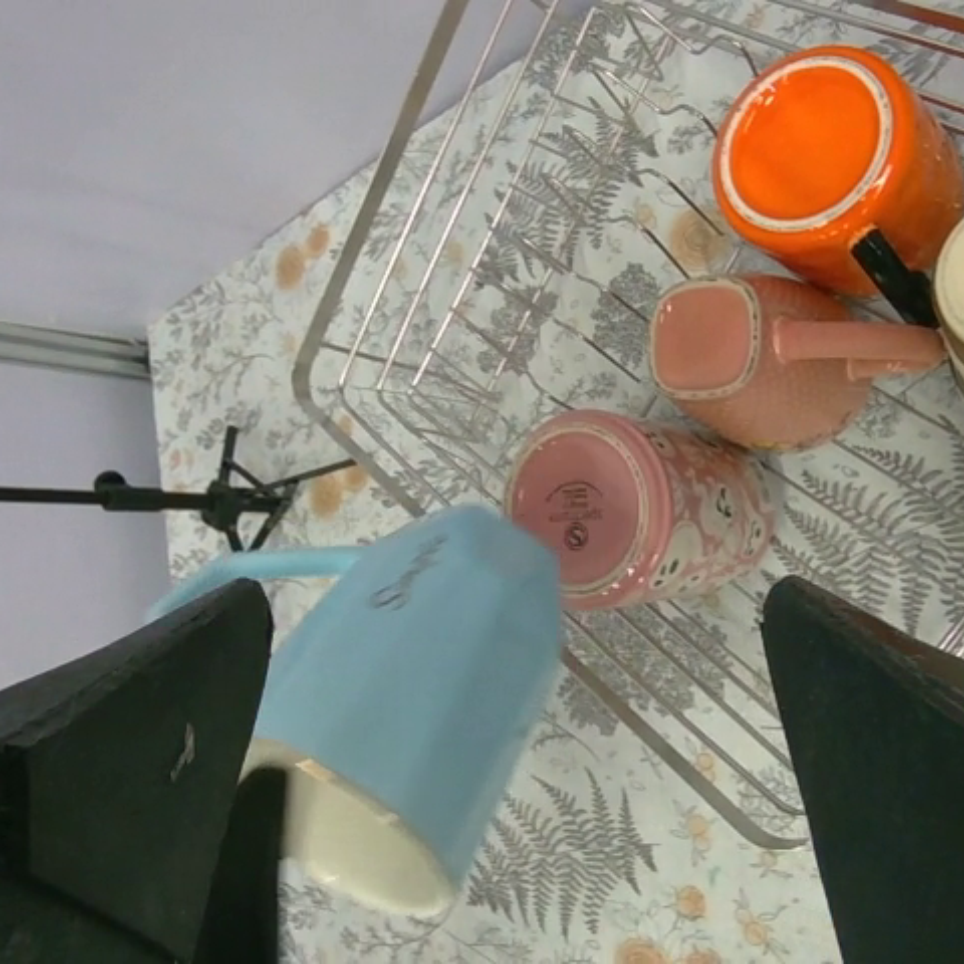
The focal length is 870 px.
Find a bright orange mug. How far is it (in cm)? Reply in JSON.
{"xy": [834, 151], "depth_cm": 34.0}
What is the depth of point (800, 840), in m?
0.447
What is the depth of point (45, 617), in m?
0.795
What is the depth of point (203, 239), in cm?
74.7
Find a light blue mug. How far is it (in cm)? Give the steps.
Pixel: (414, 667)
Edges: (273, 765), (559, 610)
Apparent size = sqrt((559 - 273)^2 + (765 - 610)^2) = 325 px
Actual size ≈ 9.8 cm
Distance from the camera = focal length * actual size / apparent size = 870 * 9.8 / 325 = 26.2 cm
